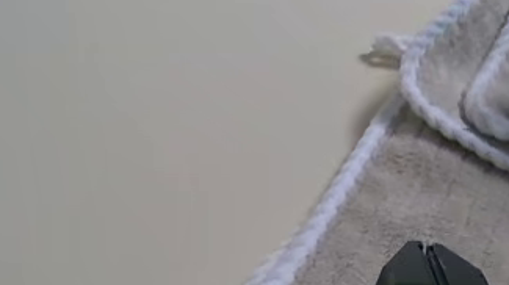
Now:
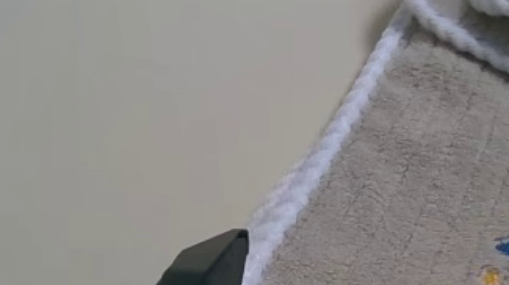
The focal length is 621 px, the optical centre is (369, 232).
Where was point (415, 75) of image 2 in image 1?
[400, 162]
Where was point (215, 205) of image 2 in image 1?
[205, 280]
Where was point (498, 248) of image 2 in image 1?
out of view
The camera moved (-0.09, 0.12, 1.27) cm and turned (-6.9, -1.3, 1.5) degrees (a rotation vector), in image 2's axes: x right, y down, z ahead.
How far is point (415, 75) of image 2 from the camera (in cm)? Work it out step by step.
Same point in image 1: (400, 162)
Lens distortion: small
Corrected for the turn = (400, 162) rotated by (6.9, 1.3, -1.5) degrees = (412, 84)
Disparity in y = 84 - 75 = 9 px, too small to triangulate
Depth by eye: about 27.9 cm
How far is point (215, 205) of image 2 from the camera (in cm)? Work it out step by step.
Same point in image 1: (205, 280)
Lens distortion: small
Corrected for the turn = (205, 280) rotated by (6.9, 1.3, -1.5) degrees = (221, 209)
Disparity in x = 221 - 215 = 6 px, too small to triangulate
Depth by eye: about 25.3 cm
